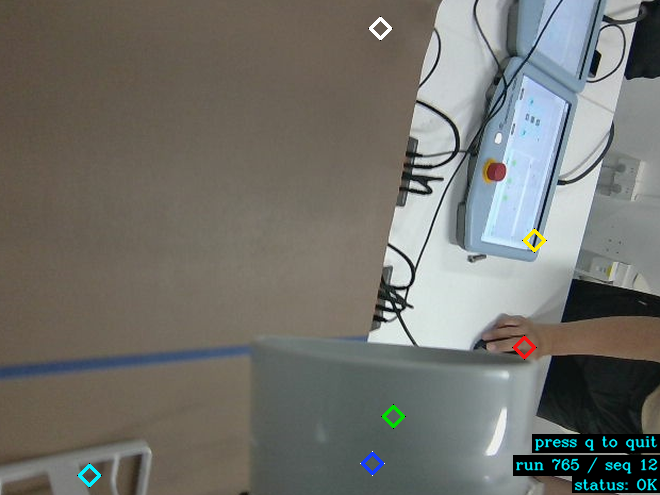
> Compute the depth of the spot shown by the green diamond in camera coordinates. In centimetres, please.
12.5
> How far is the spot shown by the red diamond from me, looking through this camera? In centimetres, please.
88.8
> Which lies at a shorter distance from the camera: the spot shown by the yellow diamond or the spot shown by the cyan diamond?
spot shown by the cyan diamond
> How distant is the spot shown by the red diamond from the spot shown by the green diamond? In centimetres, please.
84.4
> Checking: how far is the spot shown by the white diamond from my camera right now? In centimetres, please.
45.5
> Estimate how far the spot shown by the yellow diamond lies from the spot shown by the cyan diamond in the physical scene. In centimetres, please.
74.6
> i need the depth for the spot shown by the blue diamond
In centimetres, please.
14.2
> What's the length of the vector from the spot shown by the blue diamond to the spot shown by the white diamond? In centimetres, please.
41.2
